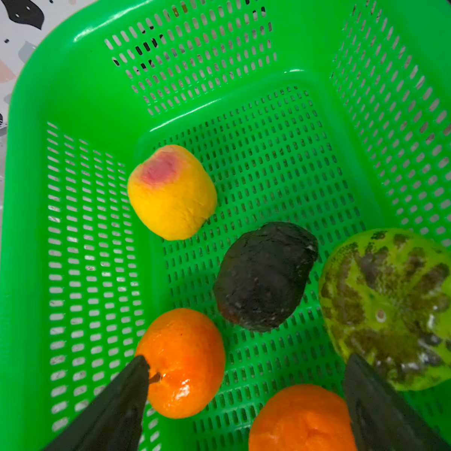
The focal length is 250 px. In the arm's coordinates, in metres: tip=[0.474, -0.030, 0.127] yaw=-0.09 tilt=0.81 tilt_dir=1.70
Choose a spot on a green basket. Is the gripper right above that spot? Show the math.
Green basket: at (20, 273)
Going straight down, the gripper lands at: (275, 339)
Gap right in the picture ≈ -0.128 m
Gap up in the picture ≈ 0.039 m
Picture right, in the arm's axes = (cos(yaw), sin(yaw)) = (cos(-0.09), sin(-0.09)) = (0.996, -0.090)
Picture up, in the arm's axes = (-sin(yaw), cos(yaw)) = (0.090, 0.996)
Move = gap right × picture right + gap up × picture up = -0.128 × (0.996, -0.090) + 0.039 × (0.090, 0.996) = (-0.124, 0.050) m
New position = tip + move = (0.474, -0.030) + (-0.124, 0.050) = (0.350, 0.020) m
Distance to move = √((-0.124)² + 0.050²) = 0.134 m
Lined up (within 0.02 m)? 0.134 ≥ 0.02, so no
